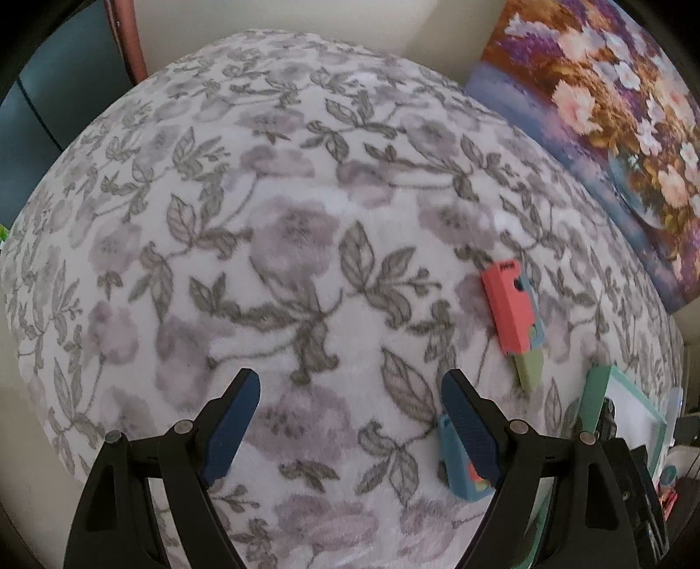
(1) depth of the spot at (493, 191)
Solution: Roughly 222mm from the viewpoint.
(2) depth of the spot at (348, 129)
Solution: Roughly 225mm from the viewpoint.
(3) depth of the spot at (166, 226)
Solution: Roughly 176mm from the viewpoint.
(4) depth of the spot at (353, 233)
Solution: Roughly 190mm from the viewpoint.
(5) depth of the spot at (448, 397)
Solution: Roughly 105mm from the viewpoint.
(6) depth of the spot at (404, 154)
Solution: Roughly 221mm from the viewpoint.
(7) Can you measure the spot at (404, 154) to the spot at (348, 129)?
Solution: Best guess: 61mm.
